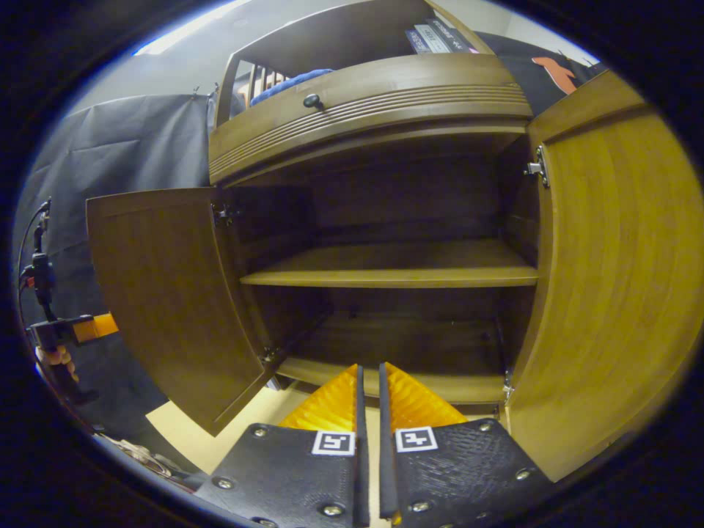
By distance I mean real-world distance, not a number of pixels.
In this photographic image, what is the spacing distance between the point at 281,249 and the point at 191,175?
586mm

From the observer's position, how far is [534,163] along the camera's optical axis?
0.174 m

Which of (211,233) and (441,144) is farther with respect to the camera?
(211,233)

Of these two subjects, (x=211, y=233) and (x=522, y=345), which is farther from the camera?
(x=211, y=233)

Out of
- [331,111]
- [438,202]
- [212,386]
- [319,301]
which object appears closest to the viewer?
[331,111]

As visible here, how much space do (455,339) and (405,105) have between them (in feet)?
1.739

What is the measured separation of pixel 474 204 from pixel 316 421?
1.623 feet

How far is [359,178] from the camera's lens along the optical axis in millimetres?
500

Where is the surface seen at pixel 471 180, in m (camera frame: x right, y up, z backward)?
(0.247, 0.201, -0.414)

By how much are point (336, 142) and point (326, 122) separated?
3.5cm

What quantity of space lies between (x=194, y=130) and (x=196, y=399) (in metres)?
0.984

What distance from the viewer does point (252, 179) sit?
0.337 metres

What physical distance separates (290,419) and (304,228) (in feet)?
1.703

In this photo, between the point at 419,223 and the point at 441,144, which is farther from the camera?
the point at 419,223

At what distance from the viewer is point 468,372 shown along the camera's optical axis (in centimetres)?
36.9

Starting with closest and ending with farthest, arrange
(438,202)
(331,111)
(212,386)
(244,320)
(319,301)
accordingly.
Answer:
(331,111), (212,386), (244,320), (438,202), (319,301)

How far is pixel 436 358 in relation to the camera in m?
0.438

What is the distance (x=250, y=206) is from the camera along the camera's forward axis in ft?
1.358

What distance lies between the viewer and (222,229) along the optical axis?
35.8 centimetres

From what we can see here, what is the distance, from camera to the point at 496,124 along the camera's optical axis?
17.1cm

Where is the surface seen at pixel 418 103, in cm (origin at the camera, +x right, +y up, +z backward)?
(7.0, 20.0, -19.2)

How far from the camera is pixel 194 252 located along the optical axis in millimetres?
309

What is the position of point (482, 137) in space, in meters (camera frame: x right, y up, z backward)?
(0.153, 0.173, -0.209)
